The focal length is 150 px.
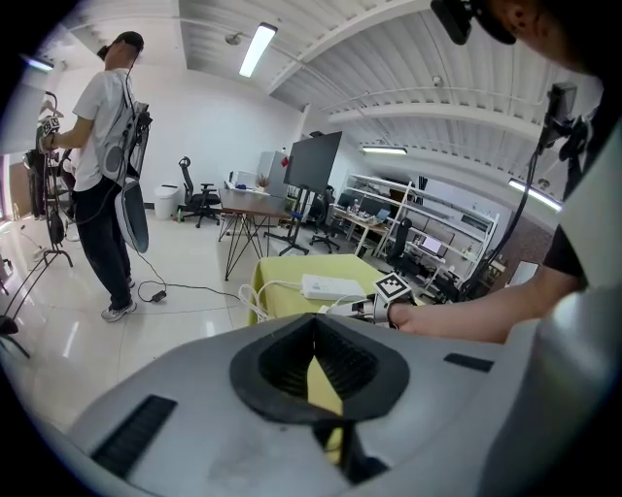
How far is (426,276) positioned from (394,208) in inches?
75.54

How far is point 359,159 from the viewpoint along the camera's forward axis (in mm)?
4053

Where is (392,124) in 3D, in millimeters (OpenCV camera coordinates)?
(1669, -2503, 2309)

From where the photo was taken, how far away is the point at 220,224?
2.36m

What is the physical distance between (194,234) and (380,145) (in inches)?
188.64

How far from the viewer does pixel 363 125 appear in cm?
277.9

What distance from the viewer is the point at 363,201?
332.4 centimetres

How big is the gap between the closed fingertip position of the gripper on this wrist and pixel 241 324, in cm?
114.0

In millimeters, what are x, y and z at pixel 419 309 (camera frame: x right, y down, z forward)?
(204, 122, 229)

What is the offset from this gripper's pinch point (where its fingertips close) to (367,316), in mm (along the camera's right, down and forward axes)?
(111, 99, 171)

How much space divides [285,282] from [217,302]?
0.99 m

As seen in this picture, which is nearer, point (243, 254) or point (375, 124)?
point (243, 254)

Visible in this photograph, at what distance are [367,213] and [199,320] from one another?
136.20 inches

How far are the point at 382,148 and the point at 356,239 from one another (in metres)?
2.45

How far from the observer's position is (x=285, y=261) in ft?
1.89

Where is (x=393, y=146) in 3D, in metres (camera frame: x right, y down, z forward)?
(2.184, -2.661, 3.203)

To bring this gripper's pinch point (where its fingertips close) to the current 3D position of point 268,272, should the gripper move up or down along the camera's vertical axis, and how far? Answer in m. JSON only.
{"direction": "down", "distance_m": 0.041}

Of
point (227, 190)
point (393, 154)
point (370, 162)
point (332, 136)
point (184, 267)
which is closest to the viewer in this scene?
point (184, 267)

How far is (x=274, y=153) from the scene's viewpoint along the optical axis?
2323 mm

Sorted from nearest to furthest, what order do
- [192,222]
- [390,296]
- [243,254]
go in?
[390,296], [243,254], [192,222]

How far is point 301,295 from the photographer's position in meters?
0.42

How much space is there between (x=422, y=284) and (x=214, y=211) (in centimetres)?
449.6

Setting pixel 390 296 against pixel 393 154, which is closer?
pixel 390 296

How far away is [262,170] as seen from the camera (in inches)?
101.63

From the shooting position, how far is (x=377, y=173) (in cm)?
456.2

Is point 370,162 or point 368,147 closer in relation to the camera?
point 368,147

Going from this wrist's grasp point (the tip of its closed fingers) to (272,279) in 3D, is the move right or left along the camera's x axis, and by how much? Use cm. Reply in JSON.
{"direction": "left", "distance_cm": 13.4}
